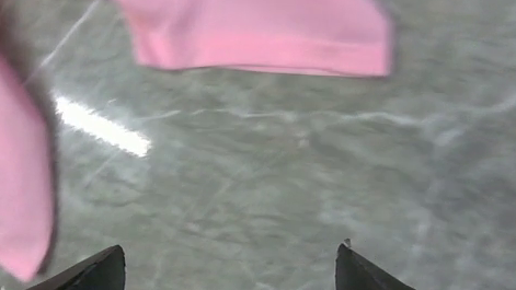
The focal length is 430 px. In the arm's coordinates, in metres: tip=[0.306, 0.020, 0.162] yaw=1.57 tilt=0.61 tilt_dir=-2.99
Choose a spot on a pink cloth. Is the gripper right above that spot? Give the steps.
Pink cloth: at (248, 7)
Going straight down, the gripper lands at: (260, 173)
Gap right in the picture ≈ -0.008 m
Gap up in the picture ≈ 0.102 m
Picture right, in the arm's axes = (cos(yaw), sin(yaw)) = (cos(1.57), sin(1.57)) = (0.001, 1.000)
Picture up, in the arm's axes = (-sin(yaw), cos(yaw)) = (-1.000, 0.001)
Move = gap right × picture right + gap up × picture up = -0.008 × (0.001, 1.000) + 0.102 × (-1.000, 0.001) = (-0.102, -0.008) m
Goal = tip + move = (0.306, 0.020) + (-0.102, -0.008) = (0.204, 0.012) m
Length of the move = √((-0.102)² + (-0.008)²) = 0.102 m
Lined up (within 0.02 m)? 0.102 ≥ 0.02, so no
